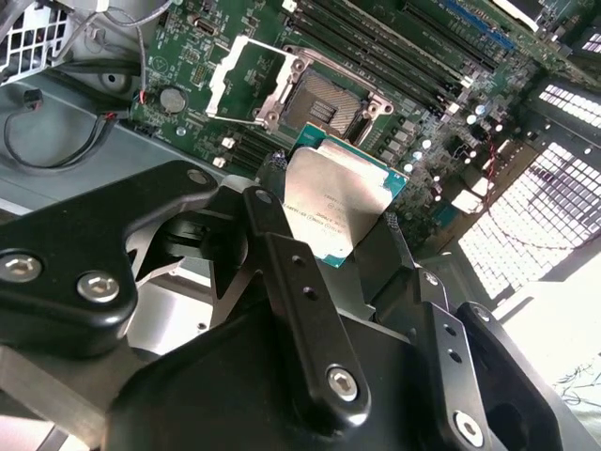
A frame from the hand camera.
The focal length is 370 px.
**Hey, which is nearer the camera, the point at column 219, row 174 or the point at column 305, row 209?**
the point at column 305, row 209

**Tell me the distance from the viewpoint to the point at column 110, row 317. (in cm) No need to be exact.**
about 6 centimeters

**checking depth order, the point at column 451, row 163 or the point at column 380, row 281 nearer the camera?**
the point at column 380, row 281

